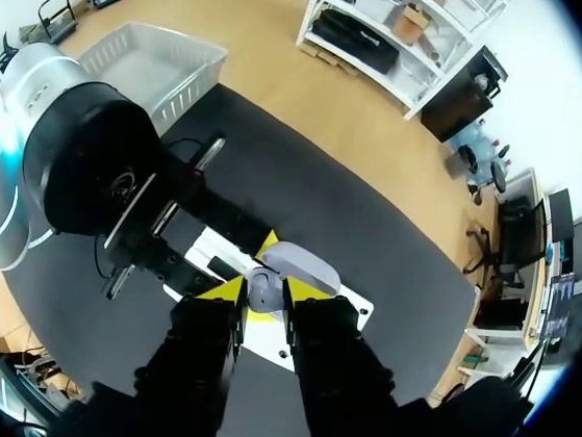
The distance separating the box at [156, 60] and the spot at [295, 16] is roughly 221.0 cm.
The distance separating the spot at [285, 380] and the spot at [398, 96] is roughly 193.2 cm.
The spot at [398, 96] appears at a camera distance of 145.6 cm.
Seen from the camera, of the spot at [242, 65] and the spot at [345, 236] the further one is the spot at [242, 65].
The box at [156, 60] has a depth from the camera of 33.9 cm.
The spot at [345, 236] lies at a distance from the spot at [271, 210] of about 12.9 cm.
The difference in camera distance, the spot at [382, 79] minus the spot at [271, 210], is 108.0 cm.
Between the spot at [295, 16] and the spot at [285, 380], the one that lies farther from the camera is the spot at [295, 16].
